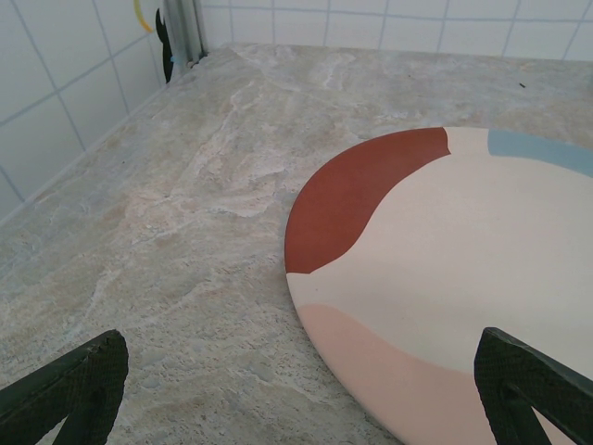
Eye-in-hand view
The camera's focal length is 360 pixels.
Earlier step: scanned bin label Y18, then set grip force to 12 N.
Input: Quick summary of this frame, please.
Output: A gripper's two dark fingers are over a grey stone-look surface with a round, flat, multicoloured plate-like disc on it and white tiled walls behind.
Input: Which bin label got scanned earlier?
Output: Y18
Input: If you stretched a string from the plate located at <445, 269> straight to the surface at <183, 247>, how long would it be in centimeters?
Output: 14.4
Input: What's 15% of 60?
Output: 9
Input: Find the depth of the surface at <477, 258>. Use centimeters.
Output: 19.4
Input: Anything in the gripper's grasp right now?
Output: No, the fingers are apart with nothing held between them.
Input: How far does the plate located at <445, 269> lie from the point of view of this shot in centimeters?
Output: 18.8
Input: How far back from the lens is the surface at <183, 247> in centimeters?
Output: 20.8
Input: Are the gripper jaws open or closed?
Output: The jaws are open.
